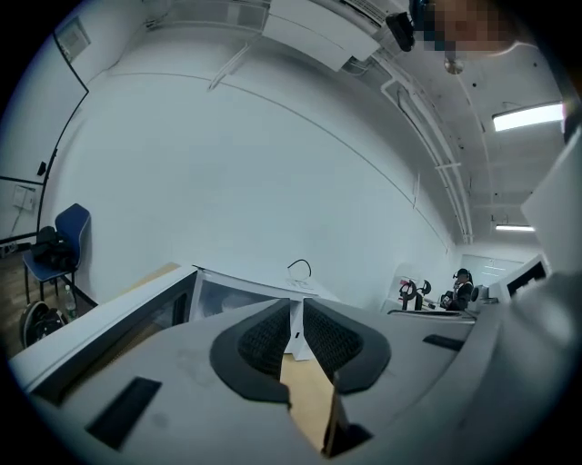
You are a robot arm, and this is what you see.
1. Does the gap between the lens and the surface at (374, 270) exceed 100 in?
no
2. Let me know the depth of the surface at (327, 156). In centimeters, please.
About 100.5 cm.
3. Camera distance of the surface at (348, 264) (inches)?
I'd estimate 44.2 in.
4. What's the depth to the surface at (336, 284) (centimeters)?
It's about 108.2 cm away.
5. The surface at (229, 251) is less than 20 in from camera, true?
no
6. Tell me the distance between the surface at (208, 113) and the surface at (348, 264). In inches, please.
It's about 61.9 in.
